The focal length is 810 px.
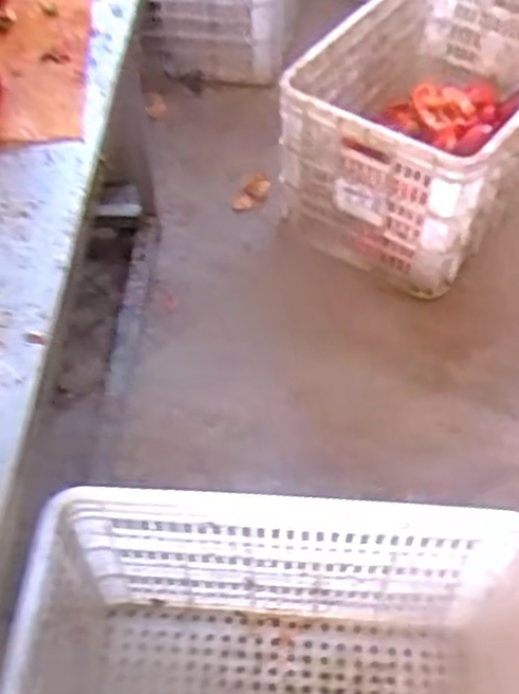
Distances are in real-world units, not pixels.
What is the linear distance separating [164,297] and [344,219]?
34.7cm

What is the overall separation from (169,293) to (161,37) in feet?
2.30

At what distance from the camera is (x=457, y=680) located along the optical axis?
1.01 m

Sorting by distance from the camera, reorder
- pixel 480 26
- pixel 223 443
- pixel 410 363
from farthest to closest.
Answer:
pixel 480 26, pixel 410 363, pixel 223 443

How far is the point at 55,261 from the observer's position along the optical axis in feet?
3.12

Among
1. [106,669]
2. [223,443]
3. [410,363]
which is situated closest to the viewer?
[106,669]

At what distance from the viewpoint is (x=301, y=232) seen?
1503 millimetres

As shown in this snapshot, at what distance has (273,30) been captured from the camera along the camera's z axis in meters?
1.93

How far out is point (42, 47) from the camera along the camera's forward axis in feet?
4.01

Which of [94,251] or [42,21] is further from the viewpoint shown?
[94,251]

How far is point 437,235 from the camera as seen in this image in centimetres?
139.1

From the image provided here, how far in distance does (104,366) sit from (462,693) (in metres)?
0.73

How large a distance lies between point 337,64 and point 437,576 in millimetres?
957

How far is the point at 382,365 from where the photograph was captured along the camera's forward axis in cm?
138.3

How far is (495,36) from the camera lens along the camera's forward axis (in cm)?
169.7

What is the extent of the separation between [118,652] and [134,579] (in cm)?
10.5

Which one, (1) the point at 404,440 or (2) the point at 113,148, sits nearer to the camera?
(1) the point at 404,440

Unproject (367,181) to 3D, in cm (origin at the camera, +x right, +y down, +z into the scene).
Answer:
(18.3, -27.8, 142.5)

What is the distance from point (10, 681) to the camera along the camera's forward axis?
729 millimetres

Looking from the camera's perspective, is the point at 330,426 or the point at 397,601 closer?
the point at 397,601

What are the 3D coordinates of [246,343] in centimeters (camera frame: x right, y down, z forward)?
(-2.2, -0.4, 140.4)

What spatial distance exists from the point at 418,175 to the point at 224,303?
0.40m

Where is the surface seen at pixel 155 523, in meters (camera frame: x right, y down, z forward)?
(-0.118, 0.201, 0.900)
